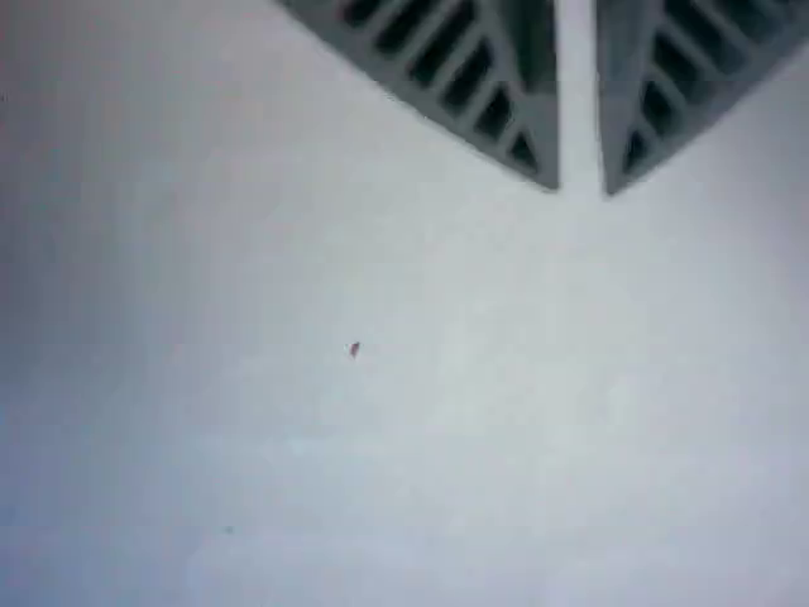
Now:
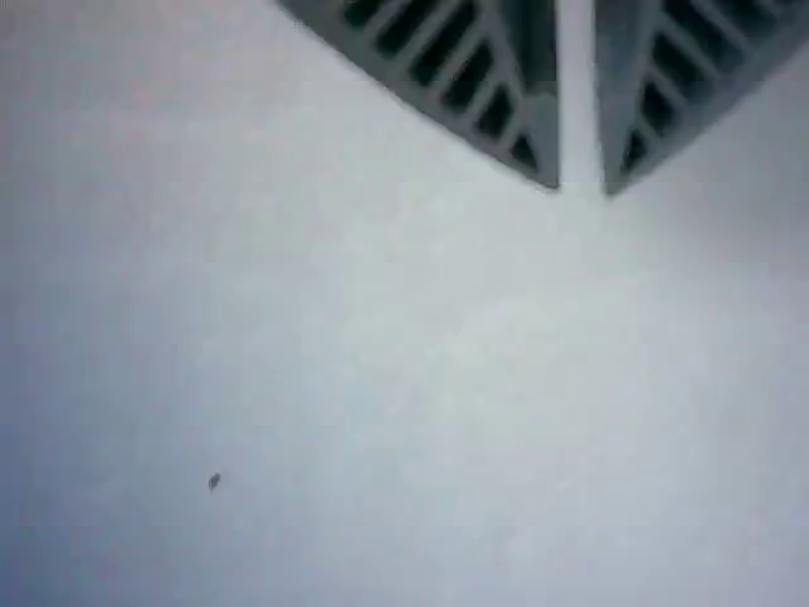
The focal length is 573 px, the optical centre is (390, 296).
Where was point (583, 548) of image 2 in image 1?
[521, 572]
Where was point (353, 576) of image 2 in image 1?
out of view
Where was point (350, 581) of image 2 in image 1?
out of view
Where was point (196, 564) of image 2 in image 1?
out of view
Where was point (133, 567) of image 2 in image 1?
out of view
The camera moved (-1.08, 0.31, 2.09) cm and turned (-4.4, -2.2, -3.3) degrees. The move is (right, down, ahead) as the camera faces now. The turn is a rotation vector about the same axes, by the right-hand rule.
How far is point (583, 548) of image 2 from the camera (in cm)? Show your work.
In image 1: (521, 572)
Lens distortion: small
Without the rotation = (521, 572) rotated by (4.4, 2.2, 3.3) degrees = (525, 529)
Disparity in x = 525 − 583 = -58 px
Pixels from centre = 525 − 390 = 135 px
Depth = (focal length × move right − pixels from centre × move ahead) / disparity = (573 × (-1.08) − 135 × 2.09) / (-58) = (-618.84 − 282.15) / (-58) = -900.99 / (-58) = 15.5 cm
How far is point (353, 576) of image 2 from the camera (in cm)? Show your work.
In image 1: out of view, so can't triangulate
Depth by eye ≈ 15.0 cm
